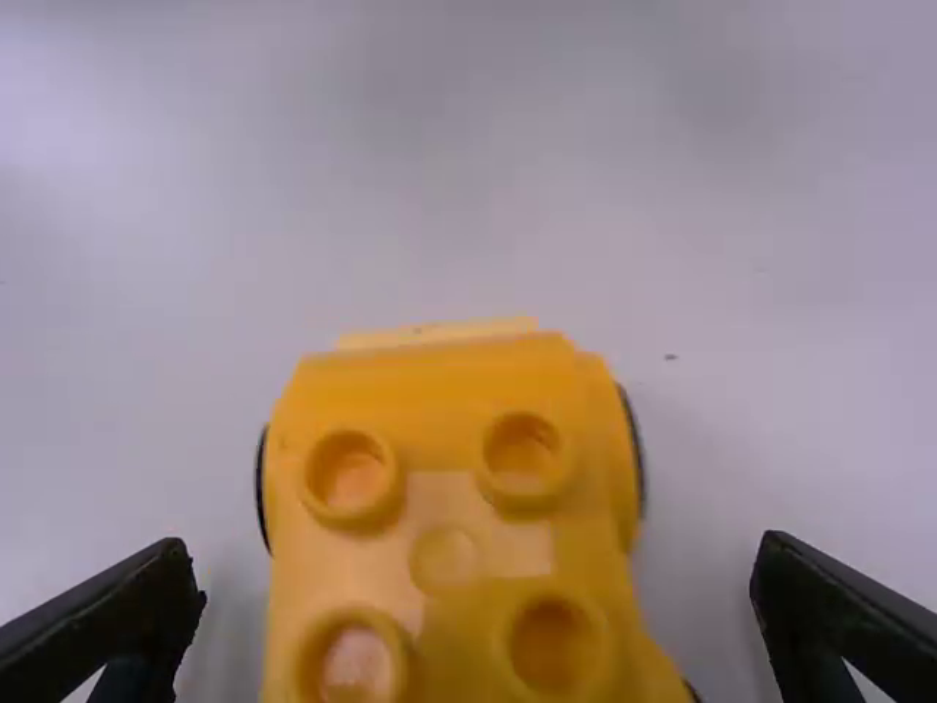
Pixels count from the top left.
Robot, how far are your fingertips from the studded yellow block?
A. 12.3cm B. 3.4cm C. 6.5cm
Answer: B
